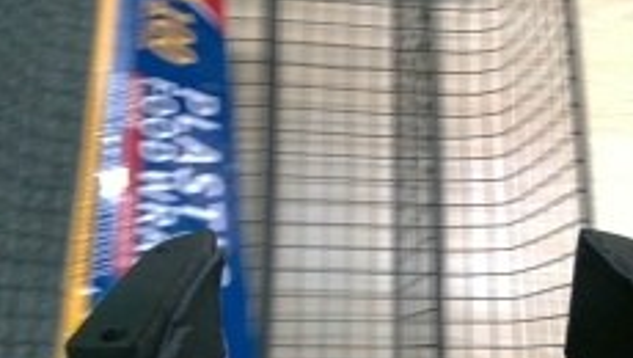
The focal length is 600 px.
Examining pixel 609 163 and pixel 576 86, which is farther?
pixel 609 163

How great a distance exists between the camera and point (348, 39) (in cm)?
38.8

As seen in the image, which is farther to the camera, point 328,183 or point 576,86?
point 328,183

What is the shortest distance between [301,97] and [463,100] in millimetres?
103

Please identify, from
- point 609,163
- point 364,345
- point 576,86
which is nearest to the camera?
point 576,86

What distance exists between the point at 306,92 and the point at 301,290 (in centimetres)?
12.2

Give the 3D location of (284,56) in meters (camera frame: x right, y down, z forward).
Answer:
(-0.019, -0.075, 0.382)

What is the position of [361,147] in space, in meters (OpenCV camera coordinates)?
(0.028, -0.019, 0.369)

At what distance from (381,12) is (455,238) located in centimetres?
15.4

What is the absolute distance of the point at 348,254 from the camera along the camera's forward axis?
1.151ft

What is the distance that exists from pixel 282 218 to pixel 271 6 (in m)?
0.125

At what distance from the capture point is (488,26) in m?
0.398

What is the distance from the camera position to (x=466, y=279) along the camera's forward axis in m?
0.348

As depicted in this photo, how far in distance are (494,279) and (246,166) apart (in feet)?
0.533

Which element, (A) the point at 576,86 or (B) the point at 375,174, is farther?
(B) the point at 375,174

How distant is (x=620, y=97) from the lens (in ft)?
1.279

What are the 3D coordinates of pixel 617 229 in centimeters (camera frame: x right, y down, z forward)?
(18.9, 3.2, 36.4)

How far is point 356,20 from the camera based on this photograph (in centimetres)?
39.2

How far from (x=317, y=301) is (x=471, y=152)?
0.133 meters

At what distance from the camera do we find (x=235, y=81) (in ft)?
1.228

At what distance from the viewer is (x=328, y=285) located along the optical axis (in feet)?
1.132

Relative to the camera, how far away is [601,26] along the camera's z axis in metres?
0.404

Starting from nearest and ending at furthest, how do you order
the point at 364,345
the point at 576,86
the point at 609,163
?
1. the point at 576,86
2. the point at 364,345
3. the point at 609,163
